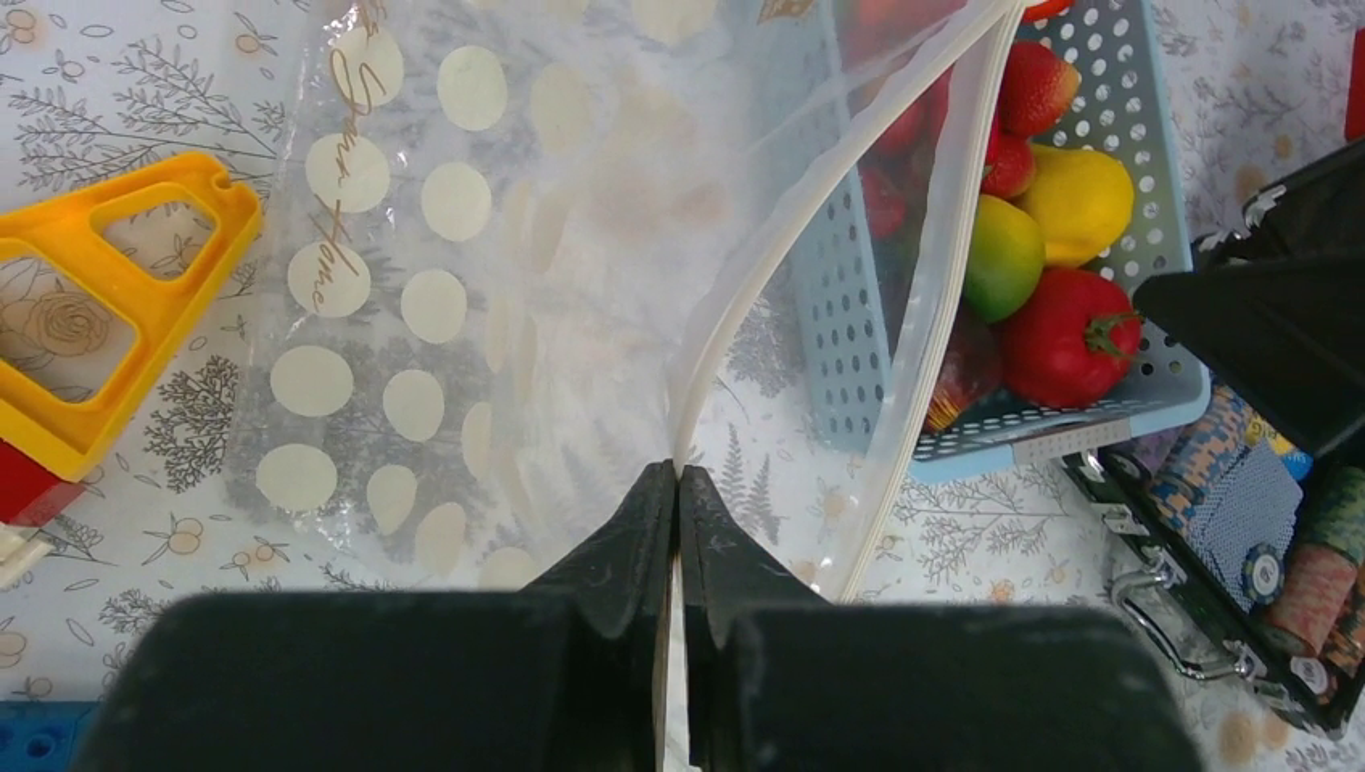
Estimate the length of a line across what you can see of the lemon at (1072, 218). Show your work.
Physical span: about 6.2 cm
Edge pixels: (1068, 266), (1079, 150)
Span in the image = sqrt((1079 - 1068)^2 + (266 - 150)^2) = 117 px
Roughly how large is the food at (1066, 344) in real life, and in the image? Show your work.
Physical span: about 8.0 cm
Edge pixels: (1022, 396), (1116, 286)
Span in the image = sqrt((1116 - 1022)^2 + (396 - 286)^2) = 145 px
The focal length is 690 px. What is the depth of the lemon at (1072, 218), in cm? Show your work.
Depth = focal length * physical span / span in the image = 690 * 6.2 / 117 = 36.6 cm
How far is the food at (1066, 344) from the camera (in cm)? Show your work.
Depth = focal length * physical span / span in the image = 690 * 8.0 / 145 = 38.1 cm
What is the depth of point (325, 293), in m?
0.309
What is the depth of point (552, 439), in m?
0.339
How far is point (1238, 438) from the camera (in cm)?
43.6
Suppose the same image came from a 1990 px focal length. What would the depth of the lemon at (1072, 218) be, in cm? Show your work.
Depth = focal length * physical span / span in the image = 1990 * 6.2 / 117 = 105.5 cm
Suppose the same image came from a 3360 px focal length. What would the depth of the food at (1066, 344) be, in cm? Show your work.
Depth = focal length * physical span / span in the image = 3360 * 8.0 / 145 = 185.4 cm
